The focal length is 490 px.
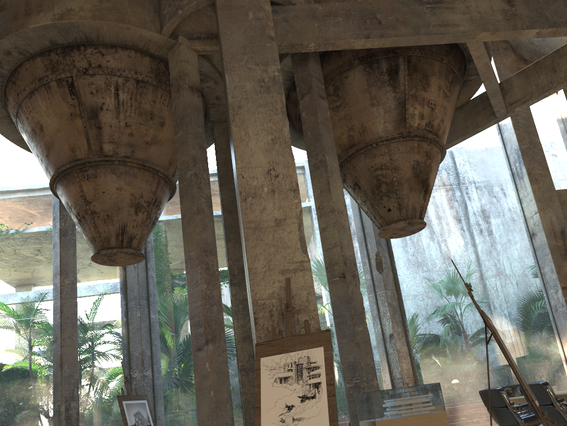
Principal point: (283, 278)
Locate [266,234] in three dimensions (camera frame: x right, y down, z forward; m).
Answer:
(-0.17, -0.44, 4.87)

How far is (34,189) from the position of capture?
138 ft

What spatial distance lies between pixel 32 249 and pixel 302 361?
4467cm

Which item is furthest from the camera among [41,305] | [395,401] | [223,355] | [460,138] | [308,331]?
[395,401]

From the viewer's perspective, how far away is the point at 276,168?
5.08 meters

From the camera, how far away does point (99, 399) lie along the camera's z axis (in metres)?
37.5

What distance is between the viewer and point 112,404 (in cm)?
3564

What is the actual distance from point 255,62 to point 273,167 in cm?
131

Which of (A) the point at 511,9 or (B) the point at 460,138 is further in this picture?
(B) the point at 460,138

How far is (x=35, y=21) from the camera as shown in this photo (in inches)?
259

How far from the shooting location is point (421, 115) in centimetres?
776

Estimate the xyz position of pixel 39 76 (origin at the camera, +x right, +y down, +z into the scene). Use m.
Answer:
(-3.55, -2.95, 7.09)

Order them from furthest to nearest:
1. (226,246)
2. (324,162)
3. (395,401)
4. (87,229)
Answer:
1. (395,401)
2. (226,246)
3. (87,229)
4. (324,162)

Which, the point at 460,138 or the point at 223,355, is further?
the point at 460,138

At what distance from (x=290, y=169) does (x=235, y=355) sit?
37.1 metres

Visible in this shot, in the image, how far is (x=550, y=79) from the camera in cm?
849

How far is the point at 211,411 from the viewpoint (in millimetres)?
5735

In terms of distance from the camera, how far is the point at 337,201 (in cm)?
665

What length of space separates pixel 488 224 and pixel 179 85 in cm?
4952

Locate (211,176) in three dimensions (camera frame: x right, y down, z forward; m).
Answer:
(-6.75, -9.61, 45.83)

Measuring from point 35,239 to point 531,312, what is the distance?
155ft

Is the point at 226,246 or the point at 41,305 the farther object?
the point at 41,305

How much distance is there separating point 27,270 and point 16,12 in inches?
1666
